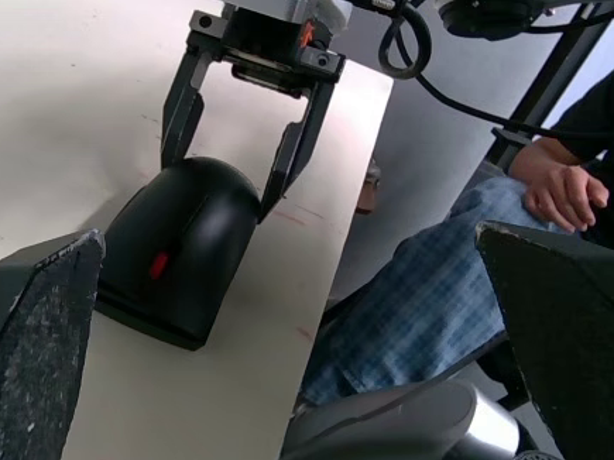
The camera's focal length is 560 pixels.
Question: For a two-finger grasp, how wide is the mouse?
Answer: Just about 6.0 centimetres.

